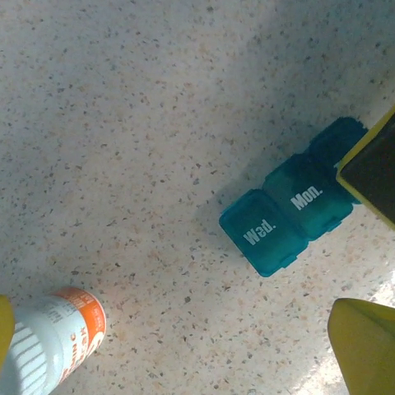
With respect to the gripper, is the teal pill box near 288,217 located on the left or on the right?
right

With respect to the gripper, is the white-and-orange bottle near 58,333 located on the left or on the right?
left

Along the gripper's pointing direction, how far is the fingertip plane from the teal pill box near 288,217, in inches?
2.9 inches

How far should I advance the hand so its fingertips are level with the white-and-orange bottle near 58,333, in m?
0.036 meters

